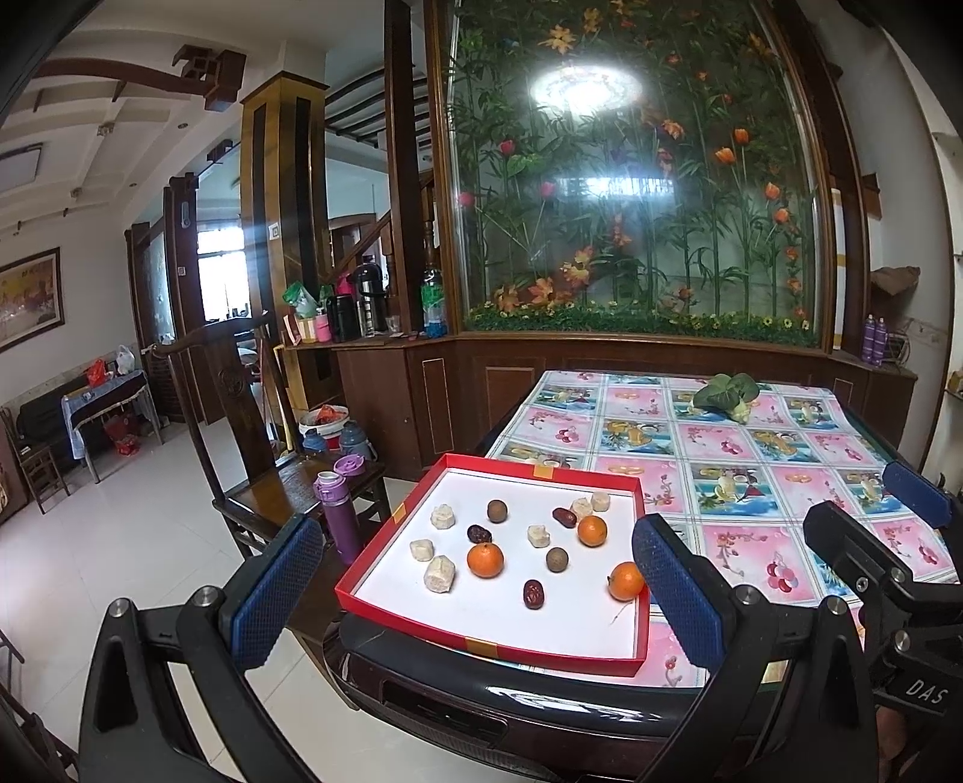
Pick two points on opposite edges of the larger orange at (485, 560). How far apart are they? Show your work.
Real span ~ 3.2 cm
Edges: (466, 560), (504, 560)
Apparent span = 504 - 466 = 38 px
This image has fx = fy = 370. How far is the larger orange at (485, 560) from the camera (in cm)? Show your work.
Depth = focal length * real span / apparent span = 370 * 3.2 / 38 = 31.2 cm
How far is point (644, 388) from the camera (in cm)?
73.9
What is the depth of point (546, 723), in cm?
17.8
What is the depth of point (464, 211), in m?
1.475
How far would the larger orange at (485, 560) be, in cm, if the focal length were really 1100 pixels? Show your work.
Depth = focal length * real span / apparent span = 1100 * 3.2 / 38 = 92.6 cm
